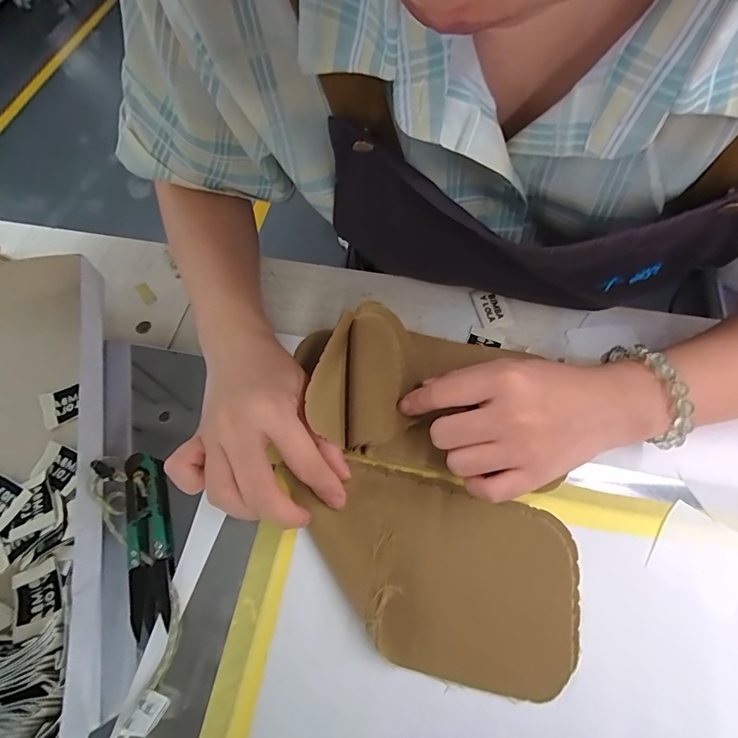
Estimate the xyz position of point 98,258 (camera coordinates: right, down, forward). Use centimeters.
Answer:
(-24.9, -10.2, 37.8)

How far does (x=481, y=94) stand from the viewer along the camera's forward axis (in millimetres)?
196

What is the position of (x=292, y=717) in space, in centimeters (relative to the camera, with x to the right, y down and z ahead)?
(-4.0, 18.4, 21.7)

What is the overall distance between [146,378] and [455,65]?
14.22 inches

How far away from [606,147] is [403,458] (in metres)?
0.19

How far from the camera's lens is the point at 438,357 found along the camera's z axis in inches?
11.77

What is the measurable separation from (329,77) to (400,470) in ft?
0.73

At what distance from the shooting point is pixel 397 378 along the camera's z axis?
0.938ft

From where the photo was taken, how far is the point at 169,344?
0.34 m

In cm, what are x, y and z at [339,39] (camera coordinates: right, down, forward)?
(-1.4, -15.2, 19.0)

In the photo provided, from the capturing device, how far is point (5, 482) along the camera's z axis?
10.68 inches

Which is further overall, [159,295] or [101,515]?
[159,295]

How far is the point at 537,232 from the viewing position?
0.910 feet

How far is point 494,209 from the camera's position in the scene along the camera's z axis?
0.900 ft

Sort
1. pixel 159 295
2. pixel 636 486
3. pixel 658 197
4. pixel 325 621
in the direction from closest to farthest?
pixel 658 197 → pixel 325 621 → pixel 636 486 → pixel 159 295

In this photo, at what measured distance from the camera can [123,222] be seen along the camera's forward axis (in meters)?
1.62

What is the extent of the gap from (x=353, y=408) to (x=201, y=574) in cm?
13.5

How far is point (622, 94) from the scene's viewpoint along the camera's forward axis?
0.17 m

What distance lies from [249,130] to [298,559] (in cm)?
26.0

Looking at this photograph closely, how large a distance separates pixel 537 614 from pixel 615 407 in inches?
4.95

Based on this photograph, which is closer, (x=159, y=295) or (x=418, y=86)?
(x=418, y=86)

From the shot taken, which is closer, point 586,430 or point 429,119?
point 429,119

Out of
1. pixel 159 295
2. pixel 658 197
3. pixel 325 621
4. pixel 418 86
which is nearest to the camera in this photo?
pixel 418 86
